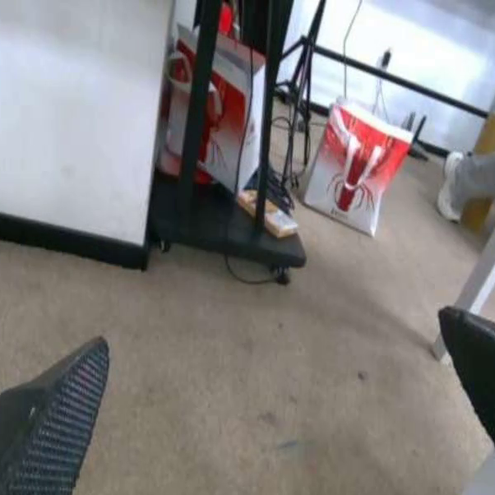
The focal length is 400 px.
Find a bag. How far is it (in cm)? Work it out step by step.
Pixel: (362, 150)
Endpoints: (318, 150), (391, 179)
Span in pixels = sqrt((391 - 318)^2 + (179 - 150)^2) = 79 px
Actual span: about 25.9 cm
Depth = focal length * actual span / span in pixels = 400 * 25.9 / 79 = 131.1 cm
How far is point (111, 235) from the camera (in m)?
0.86
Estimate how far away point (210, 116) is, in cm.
98.9
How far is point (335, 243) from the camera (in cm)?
132.6
